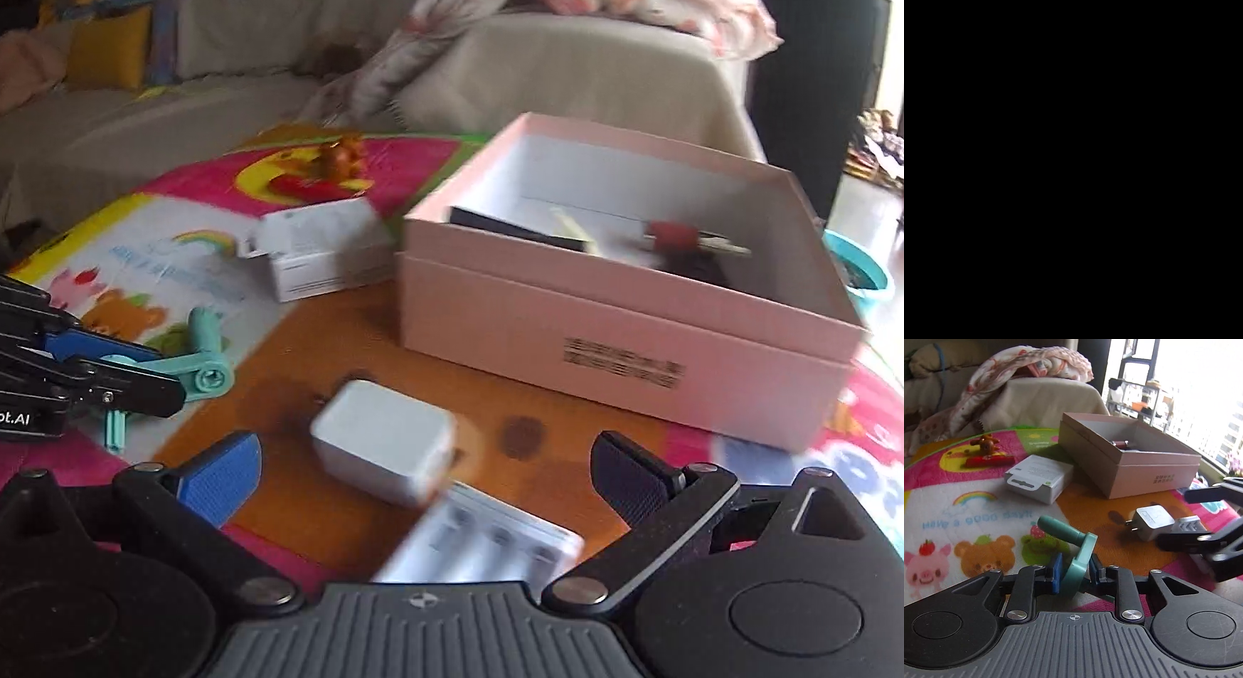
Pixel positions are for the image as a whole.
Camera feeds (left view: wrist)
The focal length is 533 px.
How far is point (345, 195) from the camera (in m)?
0.377
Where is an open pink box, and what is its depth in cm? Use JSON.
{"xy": [631, 342], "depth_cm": 19.9}
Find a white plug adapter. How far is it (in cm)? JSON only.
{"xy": [385, 442], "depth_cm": 17.6}
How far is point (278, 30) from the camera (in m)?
1.194
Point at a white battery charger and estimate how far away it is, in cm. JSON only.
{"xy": [480, 549], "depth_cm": 15.7}
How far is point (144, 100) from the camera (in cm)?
111.5
